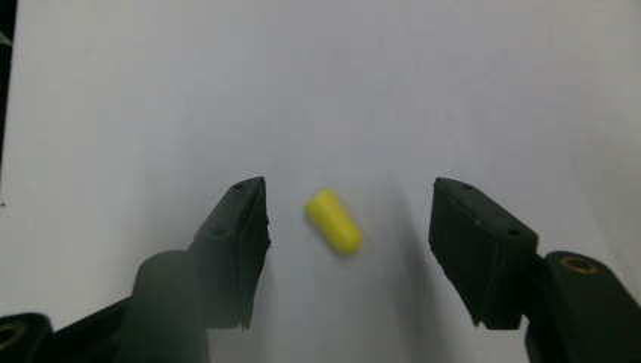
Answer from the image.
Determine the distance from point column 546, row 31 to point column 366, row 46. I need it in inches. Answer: 3.2 inches
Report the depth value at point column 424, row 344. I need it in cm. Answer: 11.8 centimeters
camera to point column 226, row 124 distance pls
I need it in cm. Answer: 14.7 centimeters
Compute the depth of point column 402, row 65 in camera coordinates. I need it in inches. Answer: 5.8 inches
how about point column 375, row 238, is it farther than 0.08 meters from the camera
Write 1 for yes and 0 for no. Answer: 1
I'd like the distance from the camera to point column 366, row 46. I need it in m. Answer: 0.152 meters
